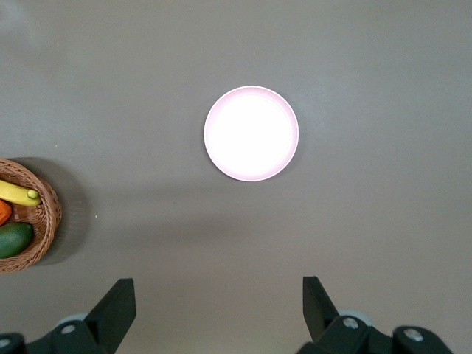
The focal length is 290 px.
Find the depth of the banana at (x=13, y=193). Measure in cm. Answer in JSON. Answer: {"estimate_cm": 57.8}
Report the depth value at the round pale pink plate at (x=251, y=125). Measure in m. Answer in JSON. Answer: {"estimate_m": 0.598}
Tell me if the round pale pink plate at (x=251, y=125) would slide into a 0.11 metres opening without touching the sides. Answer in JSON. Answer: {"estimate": false}
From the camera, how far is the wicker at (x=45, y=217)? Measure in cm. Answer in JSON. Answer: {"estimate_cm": 61.8}
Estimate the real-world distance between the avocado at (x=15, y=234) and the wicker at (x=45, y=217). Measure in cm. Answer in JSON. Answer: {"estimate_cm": 6.1}
